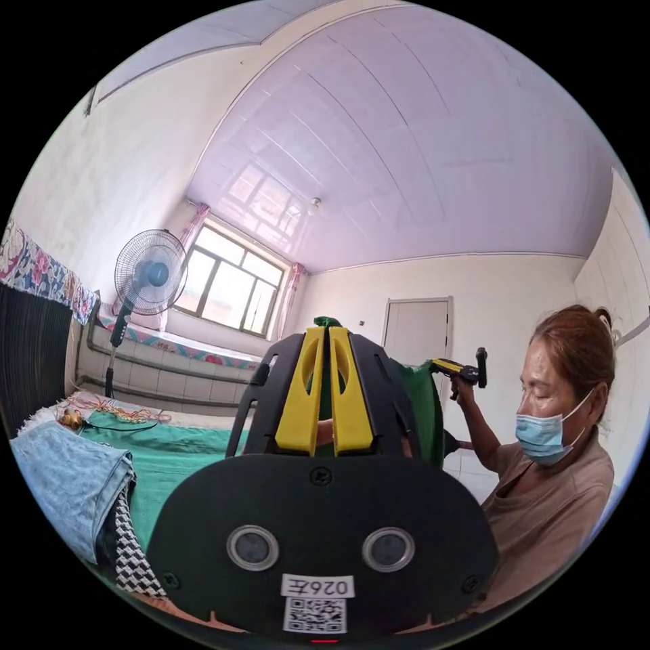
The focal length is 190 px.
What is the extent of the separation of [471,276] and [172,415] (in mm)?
3949

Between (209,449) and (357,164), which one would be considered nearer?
(209,449)

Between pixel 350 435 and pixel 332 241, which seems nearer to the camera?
pixel 350 435

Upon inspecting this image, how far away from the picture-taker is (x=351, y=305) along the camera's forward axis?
3840 mm

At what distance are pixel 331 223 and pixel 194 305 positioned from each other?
283.9 centimetres

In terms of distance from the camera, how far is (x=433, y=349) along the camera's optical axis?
2730 millimetres

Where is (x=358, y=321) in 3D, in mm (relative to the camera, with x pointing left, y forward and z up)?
(-604, 3637, 155)

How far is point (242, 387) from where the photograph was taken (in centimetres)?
162.9

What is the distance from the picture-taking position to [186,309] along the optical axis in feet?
9.51

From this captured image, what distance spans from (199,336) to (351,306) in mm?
2987

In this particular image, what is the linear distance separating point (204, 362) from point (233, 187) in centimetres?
271.7

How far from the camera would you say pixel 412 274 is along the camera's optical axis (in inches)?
127.21

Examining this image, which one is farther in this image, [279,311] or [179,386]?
[279,311]

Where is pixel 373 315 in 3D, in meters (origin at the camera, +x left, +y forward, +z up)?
(-0.865, 3.498, 0.277)

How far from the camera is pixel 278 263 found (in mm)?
4310

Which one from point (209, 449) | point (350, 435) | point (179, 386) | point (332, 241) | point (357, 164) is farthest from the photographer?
point (332, 241)

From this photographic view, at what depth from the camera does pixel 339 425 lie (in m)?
0.07

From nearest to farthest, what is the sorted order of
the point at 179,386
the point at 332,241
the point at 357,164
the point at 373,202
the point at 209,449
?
the point at 209,449, the point at 179,386, the point at 357,164, the point at 373,202, the point at 332,241

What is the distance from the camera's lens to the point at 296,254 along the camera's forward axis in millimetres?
4056

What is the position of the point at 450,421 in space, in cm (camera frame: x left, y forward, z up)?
(-180.9, 225.9, -133.8)

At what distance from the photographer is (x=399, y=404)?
0.242ft

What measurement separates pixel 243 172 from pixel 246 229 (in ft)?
4.71

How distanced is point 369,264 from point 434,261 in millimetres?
1346
